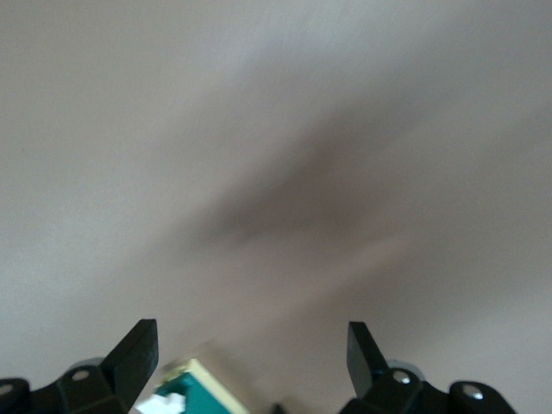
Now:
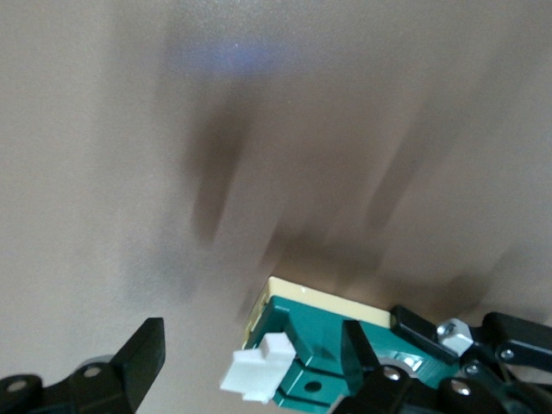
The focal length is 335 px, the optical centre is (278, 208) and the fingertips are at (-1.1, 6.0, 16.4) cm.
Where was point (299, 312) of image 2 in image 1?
[197, 390]
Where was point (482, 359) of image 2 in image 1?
out of view
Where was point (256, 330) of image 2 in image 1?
[169, 383]
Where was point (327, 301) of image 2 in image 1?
[215, 388]
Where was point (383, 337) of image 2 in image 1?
out of view
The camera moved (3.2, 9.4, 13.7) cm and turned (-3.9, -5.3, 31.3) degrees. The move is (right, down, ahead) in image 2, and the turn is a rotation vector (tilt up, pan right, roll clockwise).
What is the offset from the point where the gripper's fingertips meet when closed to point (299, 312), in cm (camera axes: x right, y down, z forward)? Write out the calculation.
In image 1: (197, 390)
Lens distortion: small
Without the rotation = (197, 390) rotated by (3.9, 5.3, -31.3) degrees = (325, 368)
Shift in y = 368 - 312 = 56 px
Pixels from centre = 368 - 208 = 160 px
Depth = (focal length · move down - pixels from centre · move ahead) / shift = (335 · 9.4 - 160 · 13.7) / 56 = (3149 - 2192) / 56 = 957 / 56 = 17.1 cm
Right of the camera = (x - centre x) · depth / focal length = (299 - 278) · 17.1 / 335 = 1.1 cm
Down from the camera = (y - centre y) · depth / focal length = (312 - 208) · 17.1 / 335 = 5.3 cm
Offset = (right, down, depth) - fingertips = (1.1, 5.3, 17.1) - (-1.1, 6.0, 16.4) = (2.2, -0.7, 0.7) cm
Would the fingertips close on that exact spot? maybe
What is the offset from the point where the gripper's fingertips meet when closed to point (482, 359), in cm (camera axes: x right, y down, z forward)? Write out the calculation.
In image 1: out of view, so can't triangulate
Depth by eye ≈ 17.5 cm
Right of the camera ≈ 10.8 cm
Down from the camera ≈ 8.0 cm
Offset = (right, down, depth) - fingertips = (10.8, 8.0, 17.5) - (-1.1, 6.0, 16.4) = (11.9, 2.0, 1.1) cm
Would the fingertips close on that exact spot? no
